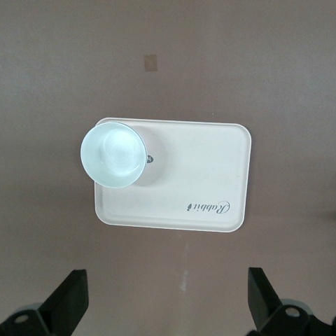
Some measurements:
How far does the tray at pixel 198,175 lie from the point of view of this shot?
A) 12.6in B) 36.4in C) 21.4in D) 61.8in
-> C)
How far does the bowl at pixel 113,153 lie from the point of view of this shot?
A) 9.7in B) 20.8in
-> B)
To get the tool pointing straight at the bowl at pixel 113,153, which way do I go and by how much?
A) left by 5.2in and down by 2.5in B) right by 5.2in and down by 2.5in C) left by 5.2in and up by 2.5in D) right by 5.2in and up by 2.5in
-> C)
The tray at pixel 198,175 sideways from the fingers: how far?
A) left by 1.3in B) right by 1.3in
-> B)
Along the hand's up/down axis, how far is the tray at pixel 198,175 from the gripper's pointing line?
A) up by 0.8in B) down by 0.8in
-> A)
